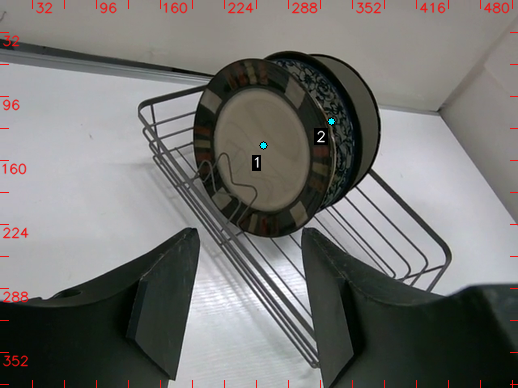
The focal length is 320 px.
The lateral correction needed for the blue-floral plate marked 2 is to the right.
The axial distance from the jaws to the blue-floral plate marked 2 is 219mm.
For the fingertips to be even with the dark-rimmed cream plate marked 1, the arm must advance 221mm.
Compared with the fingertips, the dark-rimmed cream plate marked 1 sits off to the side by 9mm to the right.
